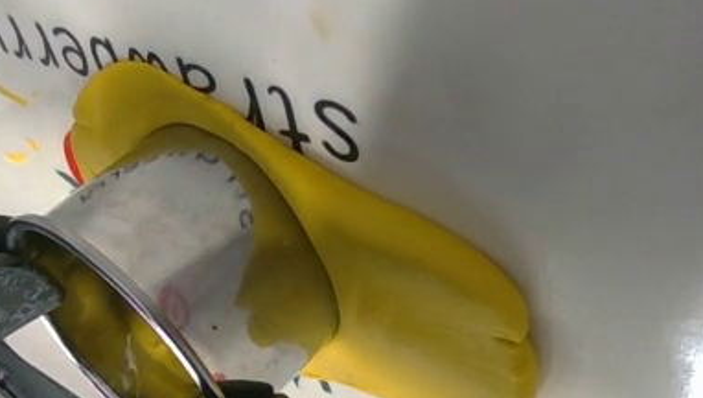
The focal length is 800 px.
Give an estimate of the distance between the surface at 606,131 and the surface at 477,354. In cm, please. Leave out the unit.
4.5

The surface at 477,354 is how far from the camera? In cm, please. Leave out the unit.
12.6

how far between the surface at 311,373 and the surface at 335,319
In cm, please. Leave out the unit.
2.9

